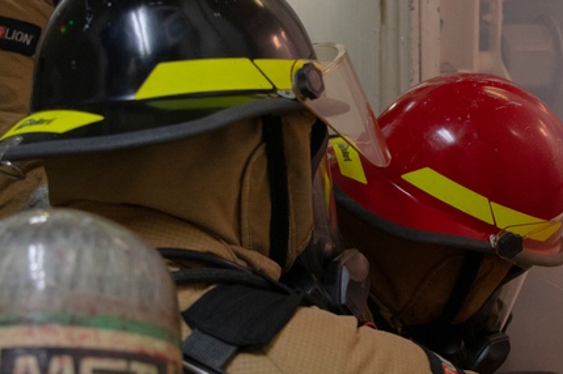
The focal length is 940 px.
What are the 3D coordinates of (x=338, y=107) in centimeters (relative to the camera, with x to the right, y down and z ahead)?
(8, -11, 133)

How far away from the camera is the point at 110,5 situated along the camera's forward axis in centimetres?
121

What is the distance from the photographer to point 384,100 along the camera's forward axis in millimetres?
2579

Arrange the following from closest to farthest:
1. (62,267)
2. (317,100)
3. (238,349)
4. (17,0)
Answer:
(62,267) → (238,349) → (317,100) → (17,0)

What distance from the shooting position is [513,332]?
9.50 feet

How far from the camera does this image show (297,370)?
40.0 inches

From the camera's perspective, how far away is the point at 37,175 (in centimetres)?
241

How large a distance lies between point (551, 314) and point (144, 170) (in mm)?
1943

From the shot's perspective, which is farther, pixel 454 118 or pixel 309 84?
pixel 454 118

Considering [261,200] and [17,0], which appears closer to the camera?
[261,200]

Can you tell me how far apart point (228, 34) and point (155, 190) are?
221mm

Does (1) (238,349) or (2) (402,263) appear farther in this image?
(2) (402,263)

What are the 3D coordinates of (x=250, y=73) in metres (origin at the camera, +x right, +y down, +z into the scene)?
(-0.04, -0.14, 1.18)

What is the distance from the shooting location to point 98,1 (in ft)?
4.00

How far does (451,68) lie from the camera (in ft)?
8.16

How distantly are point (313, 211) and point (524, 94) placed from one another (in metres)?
0.57

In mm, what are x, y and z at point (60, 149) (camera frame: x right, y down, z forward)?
(-253, -43, 1094)

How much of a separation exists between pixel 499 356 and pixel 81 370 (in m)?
1.28

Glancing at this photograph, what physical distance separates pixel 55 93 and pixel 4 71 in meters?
1.23

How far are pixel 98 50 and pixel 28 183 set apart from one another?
4.30 feet

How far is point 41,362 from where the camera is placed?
0.70m

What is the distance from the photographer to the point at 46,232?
746 mm

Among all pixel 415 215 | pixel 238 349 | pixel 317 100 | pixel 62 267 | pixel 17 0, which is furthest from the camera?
pixel 17 0
